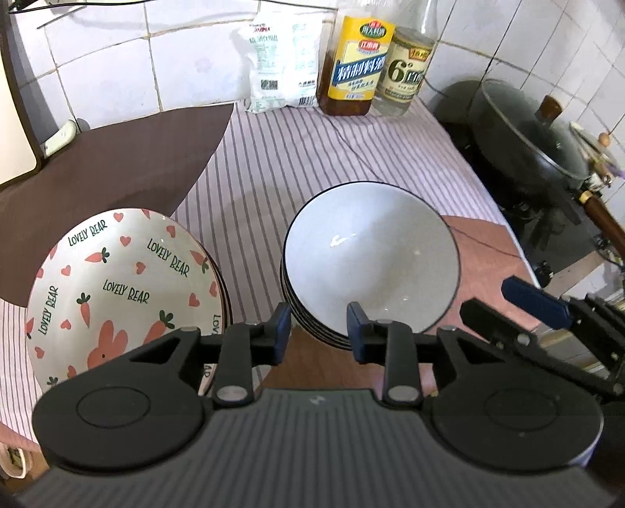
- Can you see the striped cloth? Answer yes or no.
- Yes
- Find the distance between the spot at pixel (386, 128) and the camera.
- ~41.5 cm
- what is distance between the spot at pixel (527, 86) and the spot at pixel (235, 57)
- ~66.9 cm
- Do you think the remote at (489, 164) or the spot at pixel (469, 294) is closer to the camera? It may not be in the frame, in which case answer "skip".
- skip
